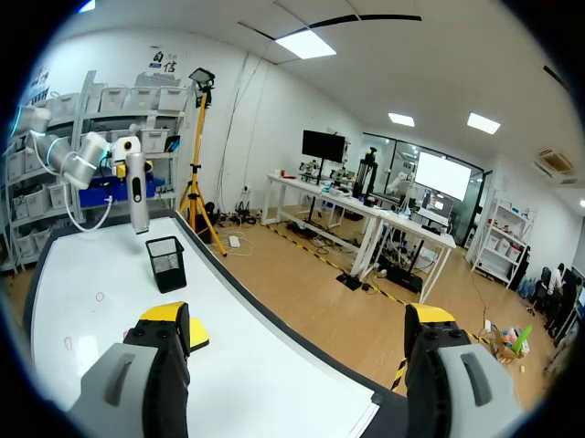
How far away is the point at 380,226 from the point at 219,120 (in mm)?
2449

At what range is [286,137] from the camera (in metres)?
3.261

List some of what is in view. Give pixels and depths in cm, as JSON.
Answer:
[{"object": "probe", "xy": [137, 197], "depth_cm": 31.9}]

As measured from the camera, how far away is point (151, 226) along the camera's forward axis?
0.568 meters

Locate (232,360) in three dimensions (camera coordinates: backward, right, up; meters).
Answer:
(-0.242, -0.105, -0.224)

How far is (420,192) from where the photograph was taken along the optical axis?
258.1 centimetres

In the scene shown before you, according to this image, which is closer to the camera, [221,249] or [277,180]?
[221,249]

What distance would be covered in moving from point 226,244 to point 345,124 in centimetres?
423.0

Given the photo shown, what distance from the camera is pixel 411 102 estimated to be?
252.2cm

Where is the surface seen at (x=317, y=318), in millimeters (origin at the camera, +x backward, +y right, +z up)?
(-1344, 157, -725)

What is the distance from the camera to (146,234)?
0.518 m

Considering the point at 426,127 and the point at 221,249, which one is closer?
the point at 221,249

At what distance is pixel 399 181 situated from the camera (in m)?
2.553

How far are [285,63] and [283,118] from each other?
103.1cm

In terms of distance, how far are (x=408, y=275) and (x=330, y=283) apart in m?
1.048

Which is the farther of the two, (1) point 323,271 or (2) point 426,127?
(2) point 426,127

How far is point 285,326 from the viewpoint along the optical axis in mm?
349

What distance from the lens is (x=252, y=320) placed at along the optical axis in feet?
1.105
